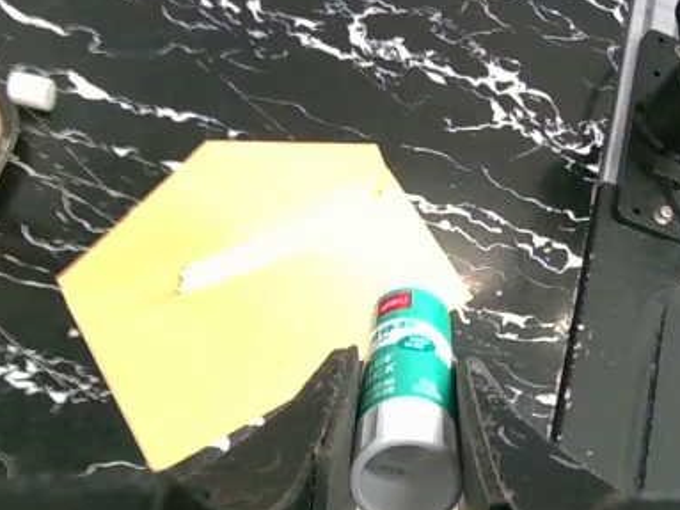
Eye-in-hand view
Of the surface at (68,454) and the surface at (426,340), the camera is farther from the surface at (68,454).
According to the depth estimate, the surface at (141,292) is 426 mm from the camera.
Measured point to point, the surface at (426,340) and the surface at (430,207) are 347 mm apart.
